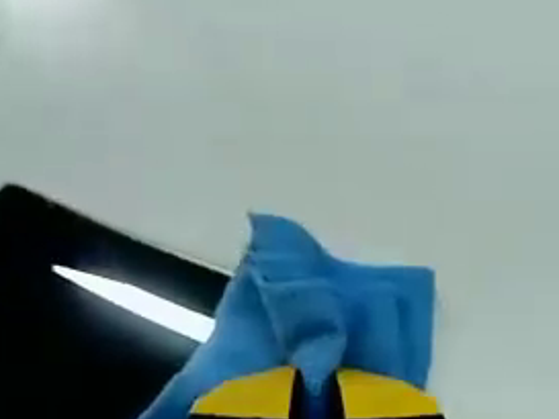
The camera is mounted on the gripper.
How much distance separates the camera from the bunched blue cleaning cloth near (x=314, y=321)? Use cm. About 11.5 cm from the camera.
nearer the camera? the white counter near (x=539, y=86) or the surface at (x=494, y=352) Going with the surface at (x=494, y=352).
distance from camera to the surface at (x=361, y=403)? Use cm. It's about 9.0 cm away.
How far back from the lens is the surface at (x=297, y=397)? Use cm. Looks like 9.8 cm.
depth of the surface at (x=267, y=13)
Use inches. Maybe 10.2 in.
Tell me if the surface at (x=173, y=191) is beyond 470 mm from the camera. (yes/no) no
